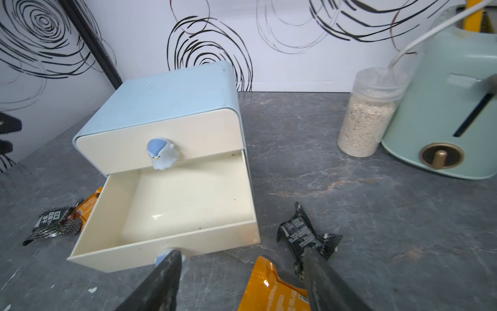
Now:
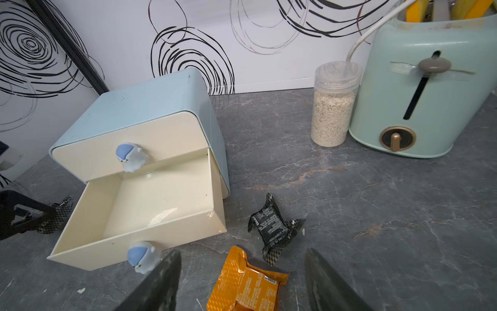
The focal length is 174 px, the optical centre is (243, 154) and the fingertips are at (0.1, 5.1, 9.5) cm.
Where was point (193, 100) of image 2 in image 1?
[231, 96]
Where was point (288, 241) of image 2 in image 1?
[322, 257]
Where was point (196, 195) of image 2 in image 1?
[224, 198]
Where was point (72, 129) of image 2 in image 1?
[97, 117]
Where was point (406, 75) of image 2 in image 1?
[467, 89]
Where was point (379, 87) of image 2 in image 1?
[429, 100]
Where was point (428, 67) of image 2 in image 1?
out of view
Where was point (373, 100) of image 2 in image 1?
[420, 112]
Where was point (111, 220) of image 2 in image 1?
[130, 219]
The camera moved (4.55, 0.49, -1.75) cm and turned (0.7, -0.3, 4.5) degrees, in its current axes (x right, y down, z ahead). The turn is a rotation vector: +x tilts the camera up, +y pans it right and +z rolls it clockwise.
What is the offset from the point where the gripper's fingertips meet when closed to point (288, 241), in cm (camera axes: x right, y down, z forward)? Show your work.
Same point in image 1: (322, 257)
Lens distortion: small
Corrected for the turn = (322, 257) rotated by (-0.7, 0.3, -4.5) degrees = (332, 254)
Parallax in x = 332 - 288 = 44 px
Pixels from centre = 332 - 243 = 89 px
Depth = (focal length · move right - pixels from centre · move ahead) / parallax = (174 · 4.55 - 89 · (-1.75)) / 44 = (791.7 - (-155.75)) / 44 = 947.45 / 44 = 21.5 cm
Right of the camera ≈ 5.6 cm
Down from the camera ≈ 9.9 cm
Offset = (right, down, depth) - fingertips = (5.6, 9.9, 21.5) - (0.1, 5.1, 9.5) = (5.5, 4.8, 12.0) cm
Between the fingers? no
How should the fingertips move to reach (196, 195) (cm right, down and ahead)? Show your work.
Same point in image 1: (224, 198)
Lens distortion: small
Corrected for the turn = (224, 198) rotated by (-0.7, 0.3, -4.5) degrees = (228, 202)
Parallax in x = 228 - 196 = 32 px
Pixels from centre = 228 - 243 = -15 px
Depth = (focal length · move right - pixels from centre · move ahead) / parallax = (174 · 4.55 - (-15) · (-1.75)) / 32 = (791.7 - 26.25) / 32 = 765.45 / 32 = 23.9 cm
Right of the camera ≈ -6.4 cm
Down from the camera ≈ 5.1 cm
Offset = (right, down, depth) - fingertips = (-6.4, 5.1, 23.9) - (0.1, 5.1, 9.5) = (-6.5, 0.0, 14.4) cm
Between the fingers? no
